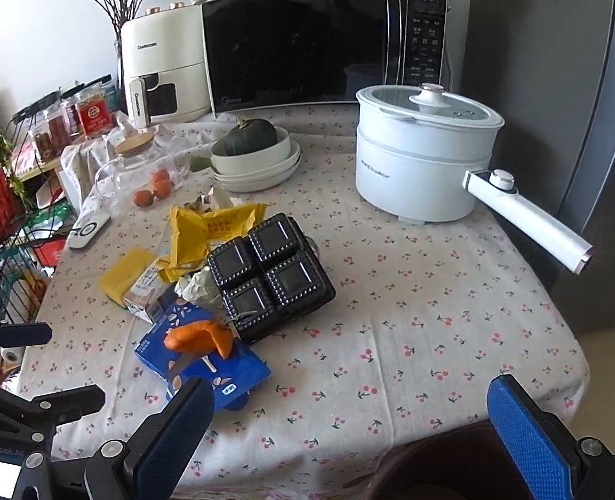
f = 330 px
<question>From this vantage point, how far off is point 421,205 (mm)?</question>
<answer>466</answer>
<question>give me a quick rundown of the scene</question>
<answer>A table with a cherry-print cloth holds a cluster of packaging on the left, including a yellow wrapper, a blue box and a black four-section tray. Behind that are a glass container, stacked white bowls with a dark green squash-like item, and a white cooking pot on the right. A microwave and a cream-colored appliance stand at the back, and parts of the gripper show along the bottom edge.</answer>
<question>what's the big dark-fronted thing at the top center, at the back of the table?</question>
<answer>A microwave</answer>
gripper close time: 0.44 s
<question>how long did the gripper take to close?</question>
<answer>The gripper took 0.44 s to close.</answer>
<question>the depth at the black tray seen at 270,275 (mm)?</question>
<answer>335</answer>
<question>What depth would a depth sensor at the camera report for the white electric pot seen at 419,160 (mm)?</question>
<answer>421</answer>
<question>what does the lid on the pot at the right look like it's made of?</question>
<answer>Clear glass, with a white rim</answer>
